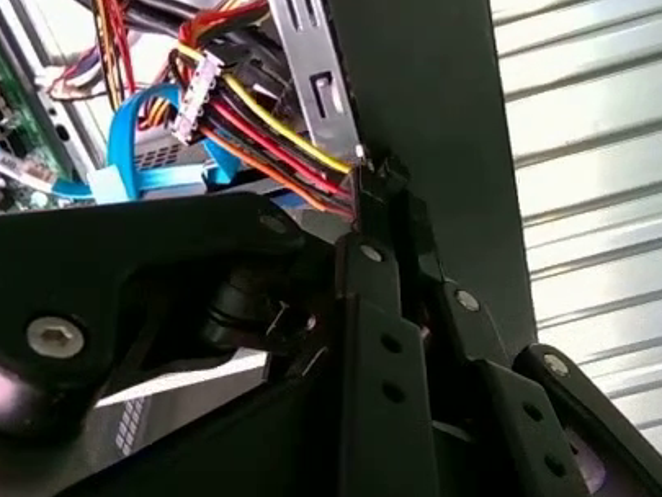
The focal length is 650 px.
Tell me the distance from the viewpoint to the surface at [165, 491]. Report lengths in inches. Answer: 2.5 in
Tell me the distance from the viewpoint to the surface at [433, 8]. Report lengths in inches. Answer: 5.9 in
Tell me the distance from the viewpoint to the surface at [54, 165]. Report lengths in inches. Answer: 13.1 in
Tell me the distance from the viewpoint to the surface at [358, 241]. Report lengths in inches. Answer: 4.8 in
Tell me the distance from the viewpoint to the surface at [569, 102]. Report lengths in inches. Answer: 13.8 in
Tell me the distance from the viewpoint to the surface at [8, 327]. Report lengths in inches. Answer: 2.7 in
